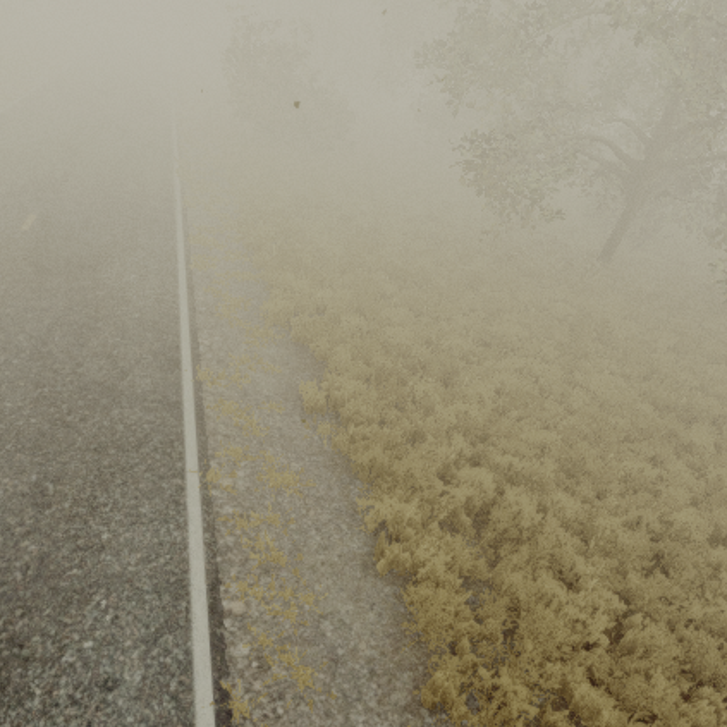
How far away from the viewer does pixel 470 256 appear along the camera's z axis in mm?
17814

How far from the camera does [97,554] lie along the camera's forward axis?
602 centimetres

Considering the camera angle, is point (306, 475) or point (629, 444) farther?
point (629, 444)

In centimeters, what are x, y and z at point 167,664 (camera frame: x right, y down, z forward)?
(-191, 293, 519)

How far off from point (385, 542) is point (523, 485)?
2.46 meters

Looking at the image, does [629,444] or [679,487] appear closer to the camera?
[679,487]

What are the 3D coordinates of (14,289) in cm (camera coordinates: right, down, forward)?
(-686, -144, 1064)

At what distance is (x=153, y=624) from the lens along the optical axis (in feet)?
18.0

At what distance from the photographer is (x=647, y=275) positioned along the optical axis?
20.3 meters

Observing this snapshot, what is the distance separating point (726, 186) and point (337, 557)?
74.1 feet

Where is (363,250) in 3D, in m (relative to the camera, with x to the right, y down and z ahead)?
(-0.03, -3.35, 16.52)

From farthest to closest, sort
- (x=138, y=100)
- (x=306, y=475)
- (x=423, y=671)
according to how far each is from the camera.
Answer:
(x=138, y=100), (x=306, y=475), (x=423, y=671)

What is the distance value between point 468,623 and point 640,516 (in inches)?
175

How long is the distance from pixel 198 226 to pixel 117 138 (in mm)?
10139

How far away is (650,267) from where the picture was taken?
855 inches

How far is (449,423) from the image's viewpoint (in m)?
9.53

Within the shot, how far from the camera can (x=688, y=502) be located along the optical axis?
9201mm

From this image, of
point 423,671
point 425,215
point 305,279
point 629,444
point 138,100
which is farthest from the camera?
point 138,100

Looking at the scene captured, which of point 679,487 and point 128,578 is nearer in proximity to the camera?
point 128,578

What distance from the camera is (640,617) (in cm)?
690

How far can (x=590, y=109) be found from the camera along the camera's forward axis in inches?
824

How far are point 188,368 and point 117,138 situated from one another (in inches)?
714

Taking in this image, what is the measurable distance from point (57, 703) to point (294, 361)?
7062 millimetres
